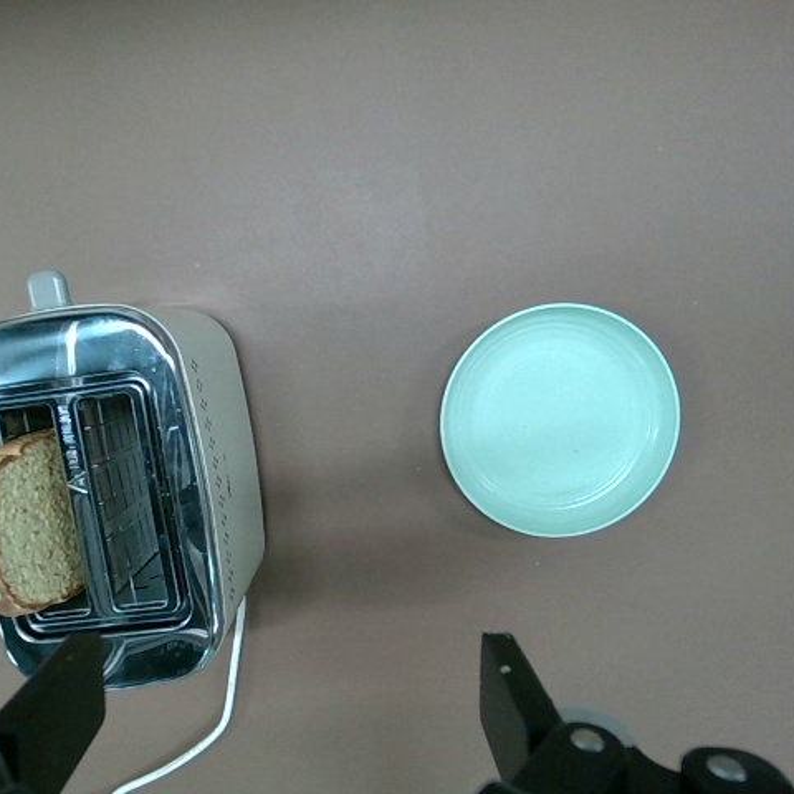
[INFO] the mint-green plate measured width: 19.9 cm
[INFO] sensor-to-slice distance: 38.0 cm
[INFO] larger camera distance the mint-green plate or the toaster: the mint-green plate
